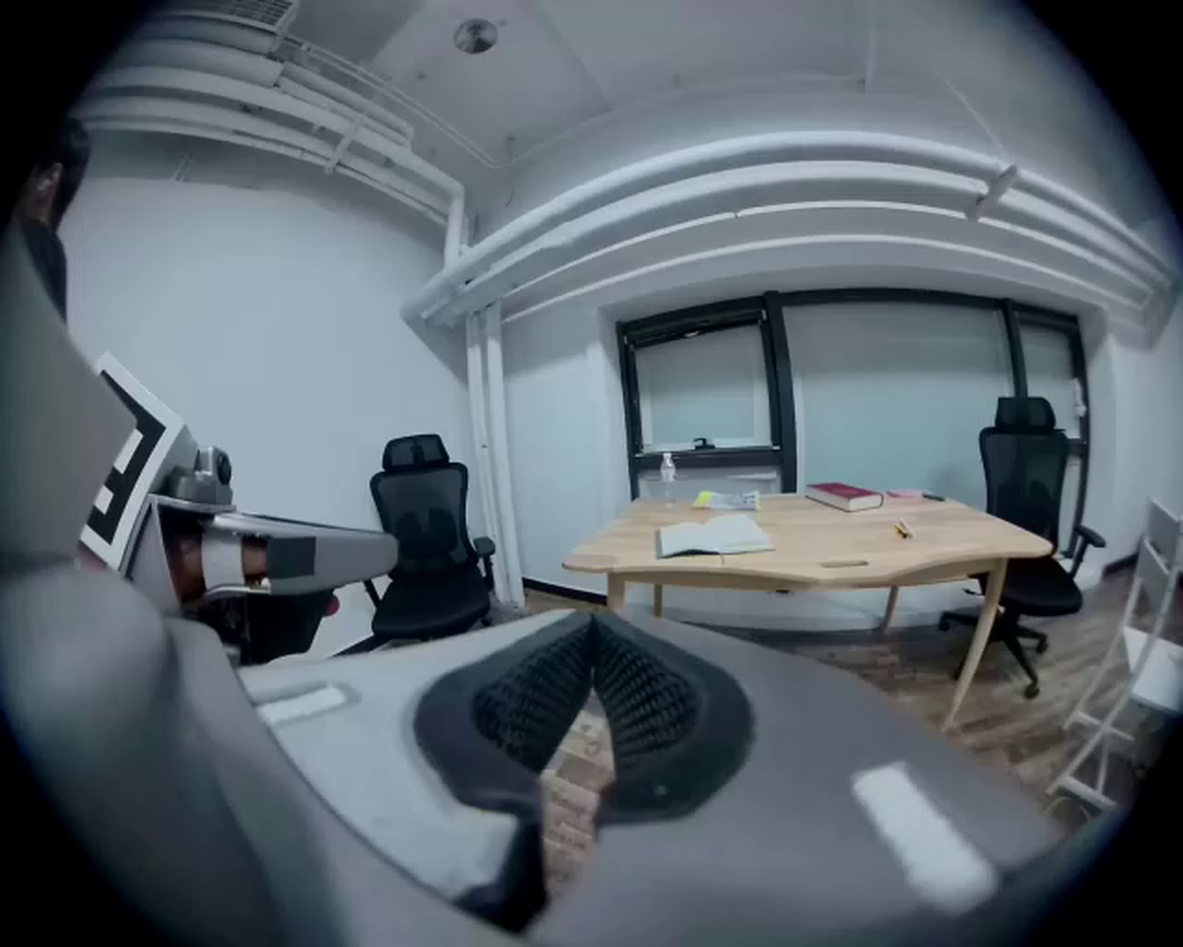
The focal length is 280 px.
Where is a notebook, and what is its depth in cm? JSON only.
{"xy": [725, 533], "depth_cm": 73.4}
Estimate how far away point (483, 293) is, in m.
1.38
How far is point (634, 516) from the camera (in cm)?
108.8
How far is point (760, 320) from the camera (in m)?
1.33
